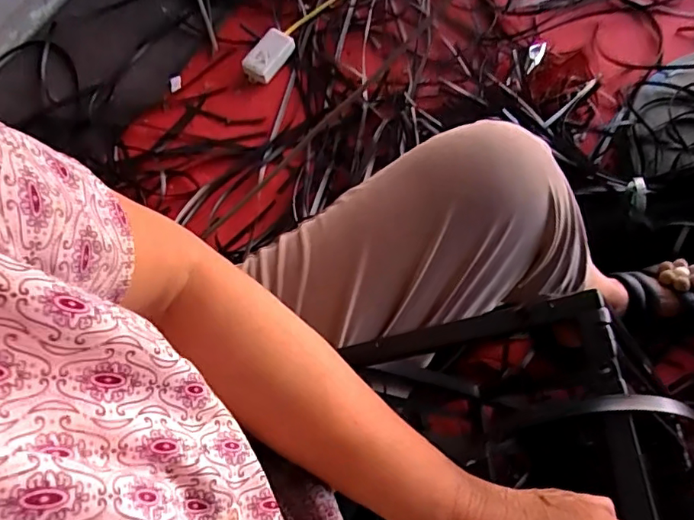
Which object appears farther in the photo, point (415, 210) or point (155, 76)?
point (155, 76)

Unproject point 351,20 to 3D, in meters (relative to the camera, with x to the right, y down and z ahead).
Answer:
(0.008, -0.468, 1.050)

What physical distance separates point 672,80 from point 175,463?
107.9 cm

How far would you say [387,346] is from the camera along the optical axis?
37.8 cm

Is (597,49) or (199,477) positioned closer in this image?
(199,477)

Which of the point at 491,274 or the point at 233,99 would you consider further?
the point at 233,99

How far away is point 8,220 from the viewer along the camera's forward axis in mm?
195

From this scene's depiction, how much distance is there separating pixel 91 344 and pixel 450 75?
0.924 metres

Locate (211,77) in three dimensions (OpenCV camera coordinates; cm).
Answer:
(-25.6, -34.6, 102.0)

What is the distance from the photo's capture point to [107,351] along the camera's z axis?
20.0 cm

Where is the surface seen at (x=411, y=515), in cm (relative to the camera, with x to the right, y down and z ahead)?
(3.6, 14.3, 30.3)

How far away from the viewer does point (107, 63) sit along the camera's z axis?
104.4 centimetres

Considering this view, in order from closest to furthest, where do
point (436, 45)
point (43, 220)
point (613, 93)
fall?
point (43, 220) → point (613, 93) → point (436, 45)

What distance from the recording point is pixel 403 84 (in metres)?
0.984

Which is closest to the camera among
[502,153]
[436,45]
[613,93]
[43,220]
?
[43,220]

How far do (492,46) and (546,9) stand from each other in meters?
0.151

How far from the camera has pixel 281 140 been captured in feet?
3.121

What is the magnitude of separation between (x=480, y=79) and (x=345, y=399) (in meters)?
0.826

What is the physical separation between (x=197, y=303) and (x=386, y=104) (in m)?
0.728

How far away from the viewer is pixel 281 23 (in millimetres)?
1084

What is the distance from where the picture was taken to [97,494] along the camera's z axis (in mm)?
170

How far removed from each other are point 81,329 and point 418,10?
102.5 centimetres

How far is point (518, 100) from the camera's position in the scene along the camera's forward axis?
963 millimetres
